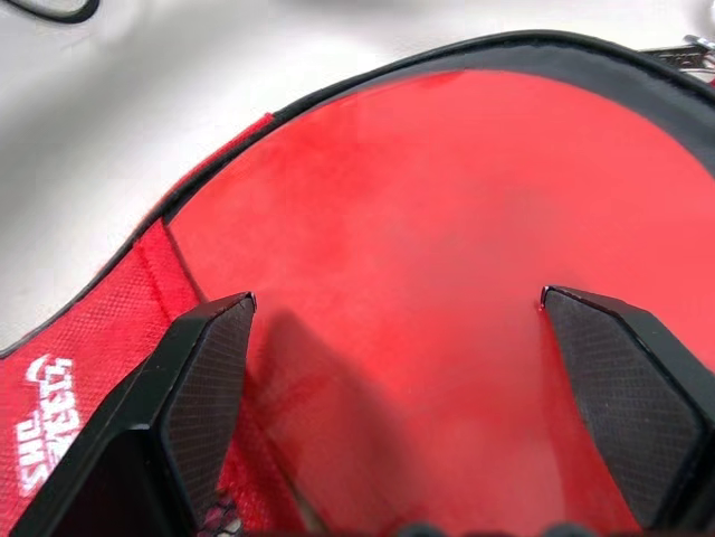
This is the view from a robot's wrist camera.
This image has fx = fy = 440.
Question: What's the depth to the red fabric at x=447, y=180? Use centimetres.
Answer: 12.5 centimetres.

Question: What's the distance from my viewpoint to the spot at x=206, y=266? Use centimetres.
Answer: The depth is 12.9 centimetres.

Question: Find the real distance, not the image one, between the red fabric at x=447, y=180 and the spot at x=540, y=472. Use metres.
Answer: 0.077 metres or so.

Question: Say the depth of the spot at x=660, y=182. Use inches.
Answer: Maybe 4.5 inches.

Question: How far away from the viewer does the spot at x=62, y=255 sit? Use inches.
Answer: Maybe 6.7 inches.

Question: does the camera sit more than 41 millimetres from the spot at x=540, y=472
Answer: Yes

